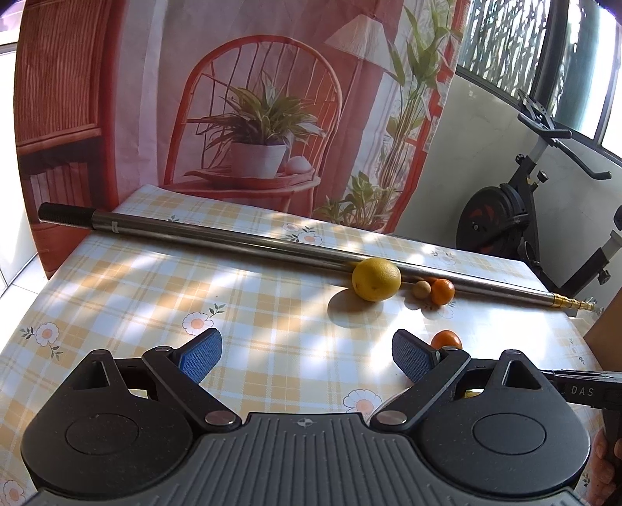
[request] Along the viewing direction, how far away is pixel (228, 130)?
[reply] 53.1 cm
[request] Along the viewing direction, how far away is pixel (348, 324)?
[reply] 31.2 cm
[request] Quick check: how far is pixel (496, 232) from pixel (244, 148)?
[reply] 111.3 cm
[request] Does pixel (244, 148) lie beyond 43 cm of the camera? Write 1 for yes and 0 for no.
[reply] 1
